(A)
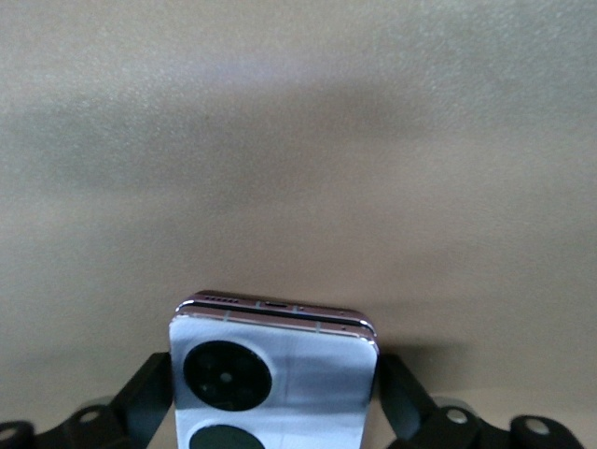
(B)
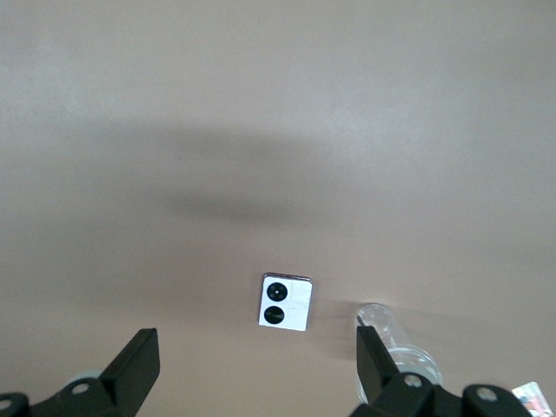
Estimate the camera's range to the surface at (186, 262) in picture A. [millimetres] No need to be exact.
Approximately 135mm.
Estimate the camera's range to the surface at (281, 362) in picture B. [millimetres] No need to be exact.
557mm or so.
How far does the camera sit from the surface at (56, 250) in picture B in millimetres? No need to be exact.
About 535mm from the camera.
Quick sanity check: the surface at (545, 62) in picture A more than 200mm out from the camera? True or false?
False.
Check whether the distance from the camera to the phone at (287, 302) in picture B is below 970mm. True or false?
True.
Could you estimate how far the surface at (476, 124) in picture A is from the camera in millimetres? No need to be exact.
Close to 108mm.
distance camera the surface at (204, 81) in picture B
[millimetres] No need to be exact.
About 465mm from the camera.
